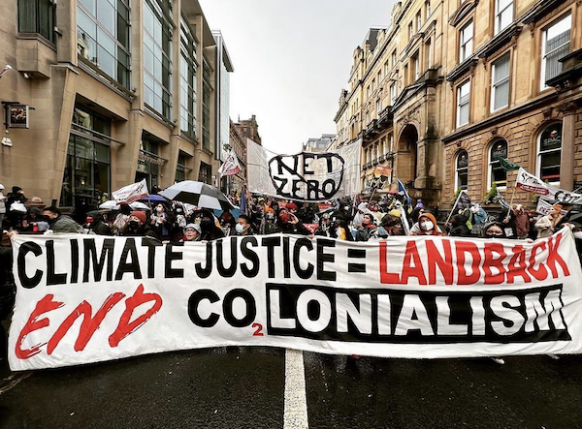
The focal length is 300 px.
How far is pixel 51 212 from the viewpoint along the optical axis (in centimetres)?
521

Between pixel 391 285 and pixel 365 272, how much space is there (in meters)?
0.32

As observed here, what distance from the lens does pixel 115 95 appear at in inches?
613

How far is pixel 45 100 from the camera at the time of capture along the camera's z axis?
10.8 metres

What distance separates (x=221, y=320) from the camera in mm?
3299

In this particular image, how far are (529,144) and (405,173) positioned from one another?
1666 centimetres

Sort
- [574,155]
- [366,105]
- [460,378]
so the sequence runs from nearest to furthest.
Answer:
[460,378]
[574,155]
[366,105]

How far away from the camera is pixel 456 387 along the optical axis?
2900mm

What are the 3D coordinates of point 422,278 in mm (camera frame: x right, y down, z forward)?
(1469, 715, 3324)

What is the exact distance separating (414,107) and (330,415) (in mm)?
27012

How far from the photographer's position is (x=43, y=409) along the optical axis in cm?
256

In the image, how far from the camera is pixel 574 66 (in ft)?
35.2

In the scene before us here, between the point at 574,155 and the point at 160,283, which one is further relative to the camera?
the point at 574,155

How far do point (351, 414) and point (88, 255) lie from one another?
125 inches

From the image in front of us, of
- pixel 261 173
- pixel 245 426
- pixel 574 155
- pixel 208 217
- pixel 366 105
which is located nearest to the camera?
pixel 245 426

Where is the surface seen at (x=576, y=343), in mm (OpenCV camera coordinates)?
(3035, 1370, 3160)

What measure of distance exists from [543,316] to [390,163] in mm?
30991

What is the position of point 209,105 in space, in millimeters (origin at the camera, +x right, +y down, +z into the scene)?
(-9902, -13242, 35938)

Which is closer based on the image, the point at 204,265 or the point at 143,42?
the point at 204,265

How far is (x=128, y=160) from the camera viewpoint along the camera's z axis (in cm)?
1700

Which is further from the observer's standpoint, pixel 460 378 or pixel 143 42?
pixel 143 42

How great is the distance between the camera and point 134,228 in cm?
525

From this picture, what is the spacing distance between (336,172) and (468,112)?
58.8ft
